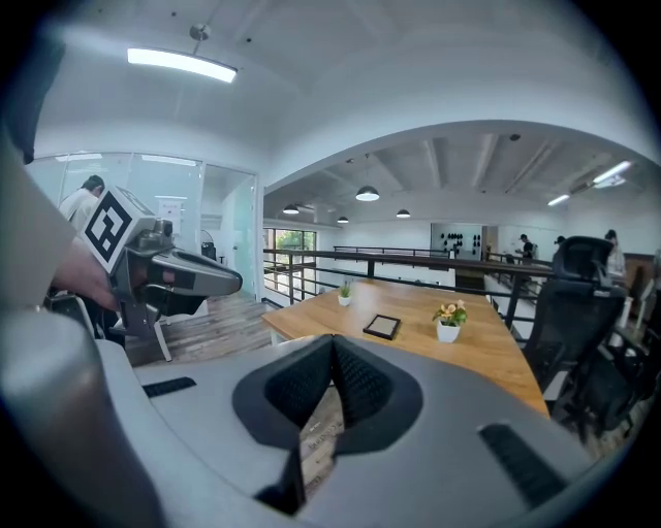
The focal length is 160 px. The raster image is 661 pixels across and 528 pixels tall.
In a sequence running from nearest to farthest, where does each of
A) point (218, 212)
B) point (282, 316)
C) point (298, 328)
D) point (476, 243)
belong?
point (298, 328), point (282, 316), point (218, 212), point (476, 243)

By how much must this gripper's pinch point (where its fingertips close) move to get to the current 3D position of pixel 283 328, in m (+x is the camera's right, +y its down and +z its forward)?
(-0.178, 0.208, 0.449)

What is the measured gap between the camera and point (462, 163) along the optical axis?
117.58 inches

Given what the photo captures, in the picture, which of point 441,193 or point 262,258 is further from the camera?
point 441,193

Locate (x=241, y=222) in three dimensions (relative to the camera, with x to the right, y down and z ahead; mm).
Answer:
(-1779, -758, 2766)

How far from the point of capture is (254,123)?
208.9cm

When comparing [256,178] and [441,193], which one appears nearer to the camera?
[256,178]

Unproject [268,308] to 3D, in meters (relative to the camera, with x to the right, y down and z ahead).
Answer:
(-1.062, 0.805, 2.430)

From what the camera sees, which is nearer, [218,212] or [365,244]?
[218,212]

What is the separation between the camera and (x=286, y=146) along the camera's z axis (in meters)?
2.215

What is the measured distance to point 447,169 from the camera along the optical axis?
11.315 ft

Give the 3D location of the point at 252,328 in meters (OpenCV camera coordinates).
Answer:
(-1.029, 0.883, 1.805)

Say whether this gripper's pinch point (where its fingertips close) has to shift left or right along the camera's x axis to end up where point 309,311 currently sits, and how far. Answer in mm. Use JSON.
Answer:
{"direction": "left", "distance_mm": 98}

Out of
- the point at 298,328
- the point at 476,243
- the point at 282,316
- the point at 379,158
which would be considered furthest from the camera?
the point at 476,243

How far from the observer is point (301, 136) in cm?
198.0

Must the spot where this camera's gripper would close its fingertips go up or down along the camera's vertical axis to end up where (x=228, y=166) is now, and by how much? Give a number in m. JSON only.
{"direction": "up", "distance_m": 1.567}

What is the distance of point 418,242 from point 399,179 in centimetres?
241.6

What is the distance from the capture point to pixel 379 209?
19.086 feet

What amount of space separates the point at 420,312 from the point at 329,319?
1.448ft

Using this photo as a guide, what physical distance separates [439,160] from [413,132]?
3281 mm

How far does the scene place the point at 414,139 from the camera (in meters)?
1.174

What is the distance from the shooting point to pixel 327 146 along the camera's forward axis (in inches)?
65.24

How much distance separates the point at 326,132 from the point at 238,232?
2.456 metres

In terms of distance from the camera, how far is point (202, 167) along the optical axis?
1718mm

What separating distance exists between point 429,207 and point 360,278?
5.189 metres

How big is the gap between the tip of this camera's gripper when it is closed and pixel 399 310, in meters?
0.724

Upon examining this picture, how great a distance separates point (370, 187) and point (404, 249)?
3.526 m
